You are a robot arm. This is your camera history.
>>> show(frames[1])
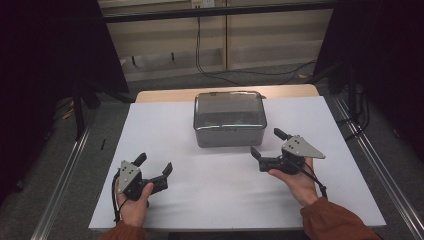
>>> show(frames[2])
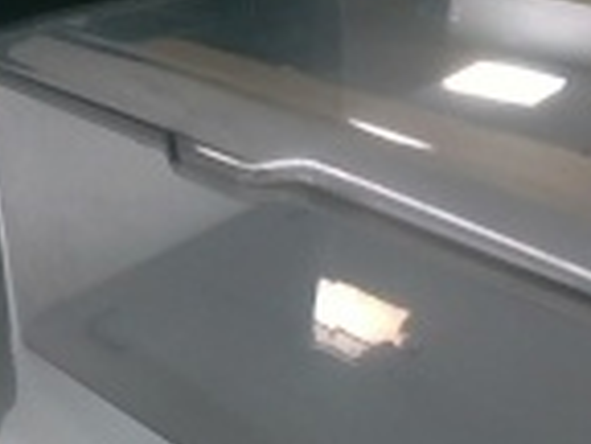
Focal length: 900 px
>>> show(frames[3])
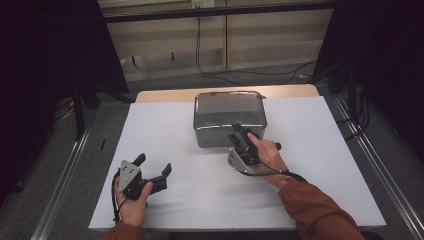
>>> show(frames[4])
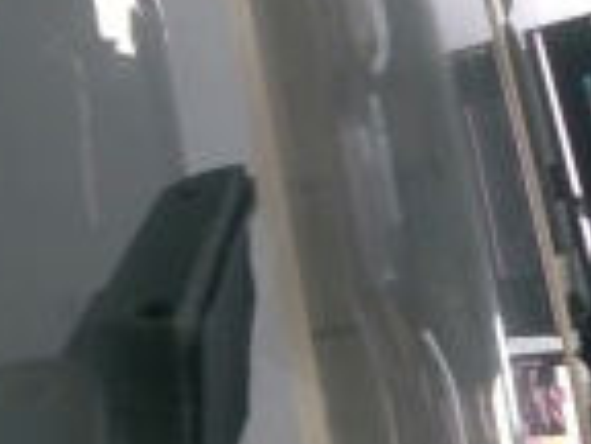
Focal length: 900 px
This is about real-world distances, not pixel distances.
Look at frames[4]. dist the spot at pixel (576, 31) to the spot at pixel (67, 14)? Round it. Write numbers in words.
One hundred sixty-one centimetres.
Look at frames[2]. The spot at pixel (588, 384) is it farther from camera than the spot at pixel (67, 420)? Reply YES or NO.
NO.
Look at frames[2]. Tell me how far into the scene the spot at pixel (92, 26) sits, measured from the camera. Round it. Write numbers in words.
Twenty-seven centimetres.
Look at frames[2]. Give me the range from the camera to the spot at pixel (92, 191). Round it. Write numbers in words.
Twenty-four centimetres.
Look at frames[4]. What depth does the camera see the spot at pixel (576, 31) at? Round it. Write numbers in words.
One hundred seventy centimetres.
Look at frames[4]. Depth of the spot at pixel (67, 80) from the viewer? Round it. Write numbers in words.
Twenty-four centimetres.
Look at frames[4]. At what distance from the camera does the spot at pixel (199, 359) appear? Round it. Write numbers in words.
Seven centimetres.
